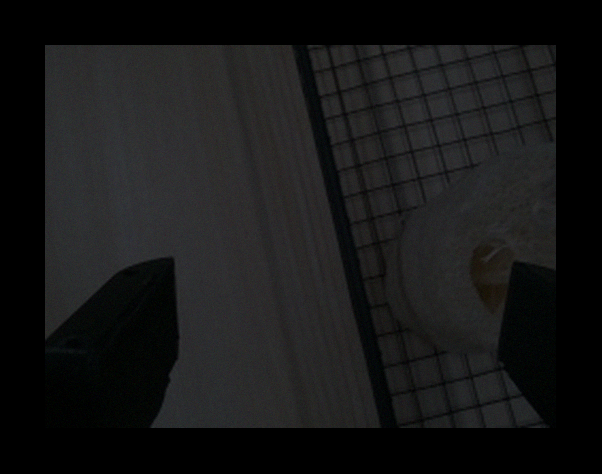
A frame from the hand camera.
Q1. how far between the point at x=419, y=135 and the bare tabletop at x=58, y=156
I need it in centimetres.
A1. About 18.0 cm

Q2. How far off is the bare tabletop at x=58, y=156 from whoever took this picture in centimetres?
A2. About 23.3 cm

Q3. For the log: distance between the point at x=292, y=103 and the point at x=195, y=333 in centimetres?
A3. About 12.1 cm

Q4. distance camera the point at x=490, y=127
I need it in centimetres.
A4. About 22.3 cm

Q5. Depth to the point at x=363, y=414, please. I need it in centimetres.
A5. About 20.4 cm

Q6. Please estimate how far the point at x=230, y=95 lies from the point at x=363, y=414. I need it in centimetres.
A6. About 16.5 cm

